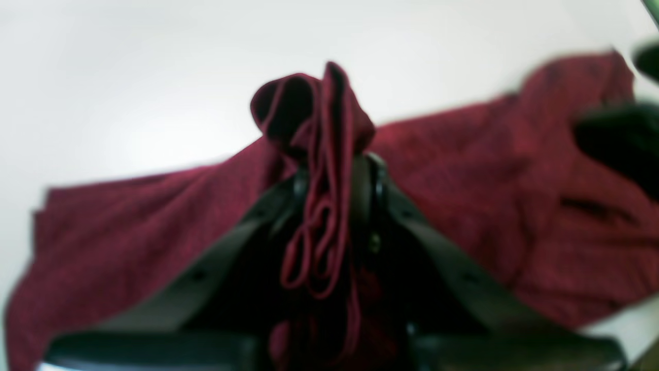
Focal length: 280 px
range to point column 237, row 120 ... 20.2 centimeters.
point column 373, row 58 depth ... 21.9 centimeters.
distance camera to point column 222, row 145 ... 19.6 centimeters.
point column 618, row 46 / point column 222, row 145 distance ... 34.1 centimeters.
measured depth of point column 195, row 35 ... 22.1 centimeters.
